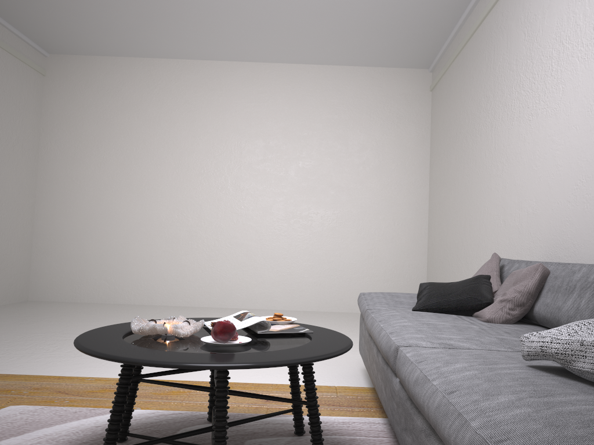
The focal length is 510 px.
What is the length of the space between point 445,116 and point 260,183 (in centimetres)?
244

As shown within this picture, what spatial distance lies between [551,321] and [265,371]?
5.67ft

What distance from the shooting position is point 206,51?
643cm

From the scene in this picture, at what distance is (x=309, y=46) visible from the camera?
20.2ft

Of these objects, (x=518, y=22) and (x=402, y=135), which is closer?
(x=518, y=22)

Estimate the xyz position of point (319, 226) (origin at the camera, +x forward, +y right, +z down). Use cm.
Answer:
(663, 2, 4)

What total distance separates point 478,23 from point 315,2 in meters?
1.57

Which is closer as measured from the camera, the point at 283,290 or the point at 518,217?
the point at 518,217

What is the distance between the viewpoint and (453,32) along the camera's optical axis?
5556 millimetres

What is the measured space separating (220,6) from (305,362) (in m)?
4.67

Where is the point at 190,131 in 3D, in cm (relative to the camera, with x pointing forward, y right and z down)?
(668, -165, -119)

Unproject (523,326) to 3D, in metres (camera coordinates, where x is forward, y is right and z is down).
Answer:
(2.37, 0.95, 0.48)

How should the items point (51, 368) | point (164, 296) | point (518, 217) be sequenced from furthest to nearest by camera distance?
1. point (164, 296)
2. point (518, 217)
3. point (51, 368)

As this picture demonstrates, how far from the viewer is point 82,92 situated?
22.0ft

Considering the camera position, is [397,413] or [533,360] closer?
[533,360]

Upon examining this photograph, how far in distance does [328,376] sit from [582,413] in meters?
2.29

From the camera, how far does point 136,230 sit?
21.7 ft

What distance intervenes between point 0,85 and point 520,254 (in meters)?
5.74

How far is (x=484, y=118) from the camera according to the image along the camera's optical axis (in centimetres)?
454

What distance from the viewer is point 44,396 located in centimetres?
250

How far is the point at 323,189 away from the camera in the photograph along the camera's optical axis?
6.66 m

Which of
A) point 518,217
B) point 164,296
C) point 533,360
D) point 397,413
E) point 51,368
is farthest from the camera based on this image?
point 164,296

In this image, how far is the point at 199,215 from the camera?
6.62m
